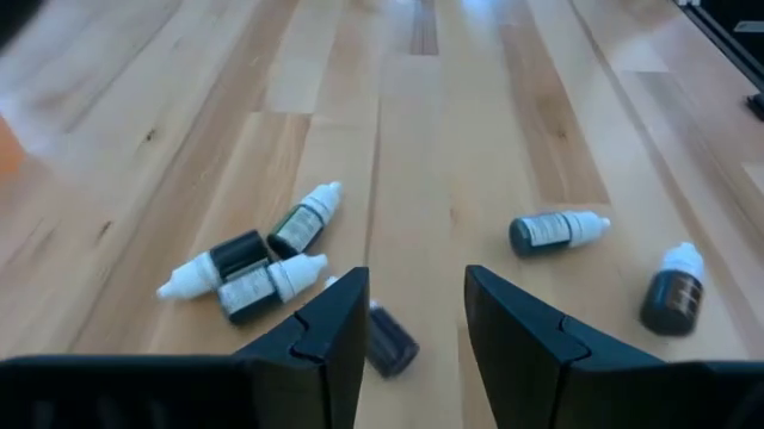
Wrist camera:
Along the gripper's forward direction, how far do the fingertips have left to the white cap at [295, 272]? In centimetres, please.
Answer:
Counting only the direction the gripper points, the white cap at [295, 272] is ahead of the jaw tips by 5.3 centimetres.
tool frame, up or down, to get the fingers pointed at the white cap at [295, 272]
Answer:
In the gripper's own frame, pointing straight at the white cap at [295, 272] requires the gripper to move down.
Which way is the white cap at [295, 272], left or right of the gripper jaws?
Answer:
To line up with the white cap at [295, 272], the gripper must shift left.
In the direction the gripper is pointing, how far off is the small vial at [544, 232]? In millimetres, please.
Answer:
In the pointing direction, the distance still to close between the jaws and the small vial at [544, 232] is 69 millimetres.
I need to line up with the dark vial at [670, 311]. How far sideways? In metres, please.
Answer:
For the fingers to line up with the dark vial at [670, 311], the hand should shift 0.106 metres right.
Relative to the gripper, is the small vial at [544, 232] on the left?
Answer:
nope
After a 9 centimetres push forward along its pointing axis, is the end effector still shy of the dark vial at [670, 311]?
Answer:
nope
